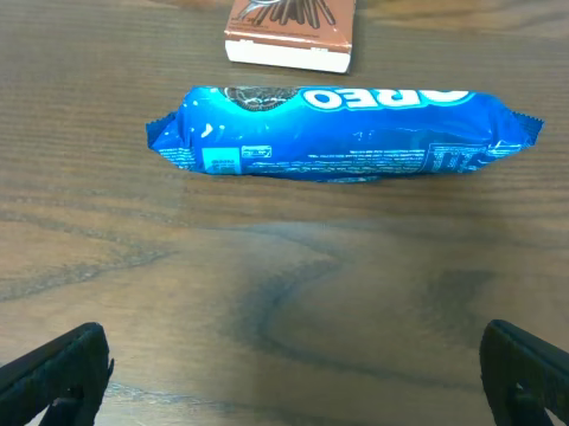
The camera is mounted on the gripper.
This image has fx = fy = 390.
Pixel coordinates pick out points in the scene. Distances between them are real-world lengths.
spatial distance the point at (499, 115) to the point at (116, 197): 0.193 meters
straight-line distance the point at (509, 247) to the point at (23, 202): 0.248 meters
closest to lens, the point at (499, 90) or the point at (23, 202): the point at (23, 202)
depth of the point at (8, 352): 0.164 meters
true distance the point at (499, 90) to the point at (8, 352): 0.300 meters
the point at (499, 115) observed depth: 0.180 meters
